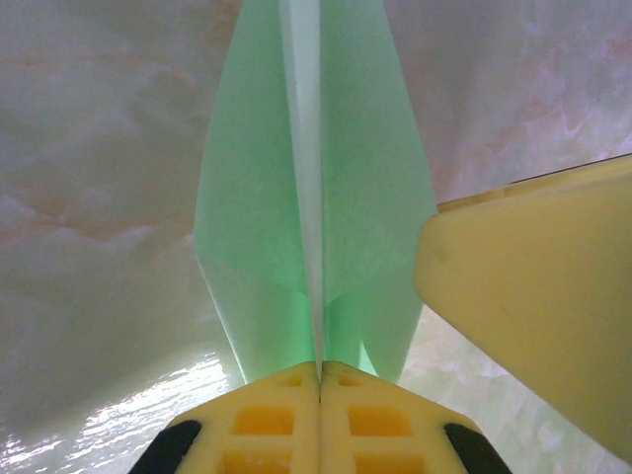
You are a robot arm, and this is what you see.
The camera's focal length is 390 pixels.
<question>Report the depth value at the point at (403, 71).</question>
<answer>Approximately 0.129 meters</answer>
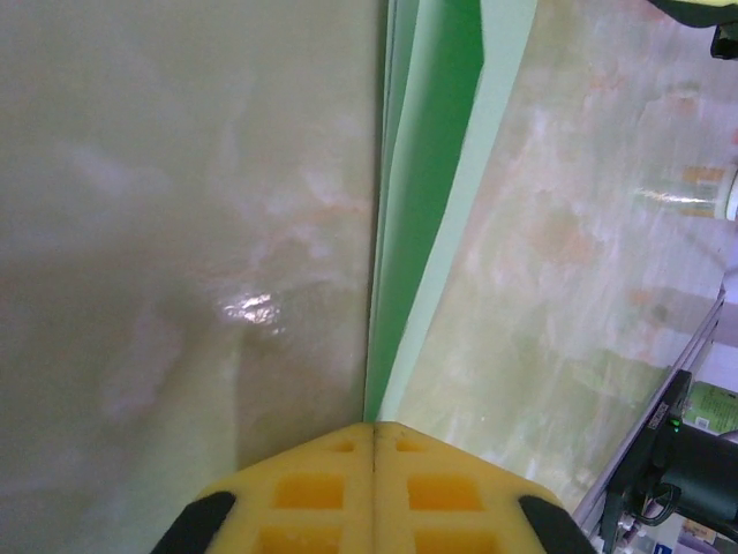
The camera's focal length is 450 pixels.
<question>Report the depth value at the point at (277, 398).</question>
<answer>Approximately 0.075 meters</answer>
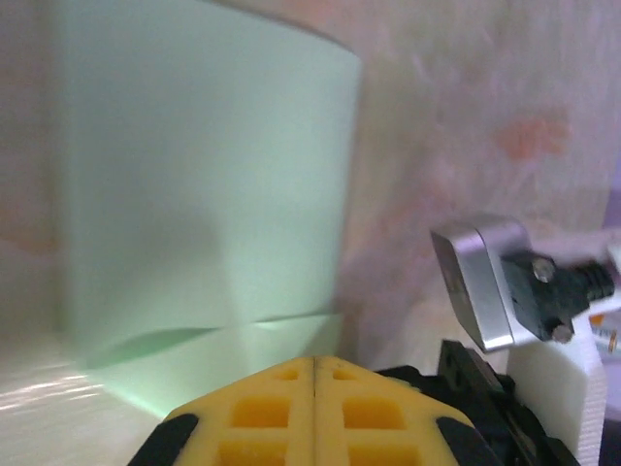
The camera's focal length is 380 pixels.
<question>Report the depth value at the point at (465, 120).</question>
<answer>Approximately 0.212 meters</answer>
